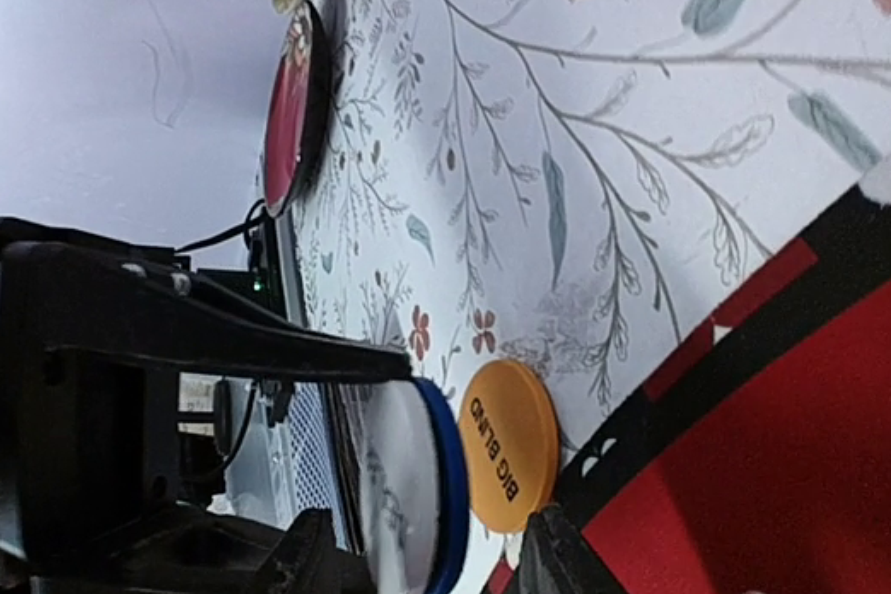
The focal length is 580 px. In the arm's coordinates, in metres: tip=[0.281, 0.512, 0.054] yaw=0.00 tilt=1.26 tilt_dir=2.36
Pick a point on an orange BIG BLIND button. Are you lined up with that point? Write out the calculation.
Orange BIG BLIND button: at (507, 420)
Going straight down, the gripper lands at: (429, 531)
Error right in the image ≈ -0.037 m (as if seen from straight overhead; perspective puts the point's pixel right of the landing spot)
Error up in the image ≈ 0.018 m
Image right, in the arm's axes = (cos(yaw), sin(yaw)) = (cos(0.00), sin(0.00)) = (1.000, 0.000)
Image up, in the arm's axes = (-sin(yaw), cos(yaw)) = (0.000, 1.000)
Move = error right × image right + error up × image up = -0.037 × (1.000, 0.000) + 0.018 × (0.000, 1.000) = (-0.037, 0.018) m
Target = tip + move = (0.281, 0.512) + (-0.037, 0.018) = (0.244, 0.530) m
Distance to move = √((-0.037)² + 0.018²) = 0.041 m
Lined up (within 0.02 m)? 0.041 ≥ 0.02, so no
